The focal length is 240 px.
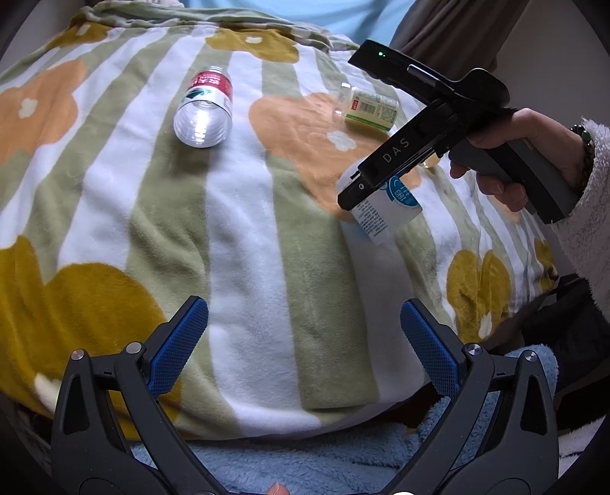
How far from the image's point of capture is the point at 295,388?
0.532 feet

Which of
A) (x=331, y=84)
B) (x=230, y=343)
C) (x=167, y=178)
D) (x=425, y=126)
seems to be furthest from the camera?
(x=331, y=84)

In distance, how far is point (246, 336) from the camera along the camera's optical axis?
165 millimetres

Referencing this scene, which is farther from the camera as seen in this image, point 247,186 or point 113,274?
point 247,186

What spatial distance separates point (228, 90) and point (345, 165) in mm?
181

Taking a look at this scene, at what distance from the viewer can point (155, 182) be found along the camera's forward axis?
18.9 cm

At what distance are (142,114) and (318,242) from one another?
28.1 centimetres

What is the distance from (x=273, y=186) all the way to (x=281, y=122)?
127mm

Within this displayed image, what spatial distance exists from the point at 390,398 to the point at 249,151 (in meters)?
0.308

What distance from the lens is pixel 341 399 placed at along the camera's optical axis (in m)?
0.169

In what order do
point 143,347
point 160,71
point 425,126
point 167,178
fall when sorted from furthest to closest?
point 160,71
point 167,178
point 425,126
point 143,347

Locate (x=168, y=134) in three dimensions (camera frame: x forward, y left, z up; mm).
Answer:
(225, 160, 119)

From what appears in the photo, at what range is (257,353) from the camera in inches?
6.38

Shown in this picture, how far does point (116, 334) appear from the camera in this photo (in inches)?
4.54

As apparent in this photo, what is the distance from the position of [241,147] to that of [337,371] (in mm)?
253

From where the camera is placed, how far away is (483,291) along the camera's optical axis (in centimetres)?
30.1

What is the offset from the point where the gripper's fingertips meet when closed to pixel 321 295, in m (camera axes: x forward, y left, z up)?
(0.070, -0.014, -0.018)

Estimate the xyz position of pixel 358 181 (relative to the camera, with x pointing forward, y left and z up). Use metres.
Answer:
(0.194, -0.046, 0.046)

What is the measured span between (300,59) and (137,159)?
46.4cm

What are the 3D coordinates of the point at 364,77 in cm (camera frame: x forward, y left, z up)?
(50.5, -15.7, 41.6)

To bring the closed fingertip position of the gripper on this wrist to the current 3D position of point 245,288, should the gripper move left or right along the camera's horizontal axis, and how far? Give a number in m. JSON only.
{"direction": "left", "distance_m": 0.047}

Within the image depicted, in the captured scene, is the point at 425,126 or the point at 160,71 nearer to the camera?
the point at 425,126

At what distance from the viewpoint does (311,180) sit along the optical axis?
26.3cm

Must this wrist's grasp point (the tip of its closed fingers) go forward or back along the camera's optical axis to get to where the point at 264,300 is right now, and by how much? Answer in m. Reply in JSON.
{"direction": "forward", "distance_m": 0.050}

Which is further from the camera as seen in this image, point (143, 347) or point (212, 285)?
point (212, 285)

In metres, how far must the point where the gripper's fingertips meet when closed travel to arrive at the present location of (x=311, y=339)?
0.072

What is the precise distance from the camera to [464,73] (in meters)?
0.900
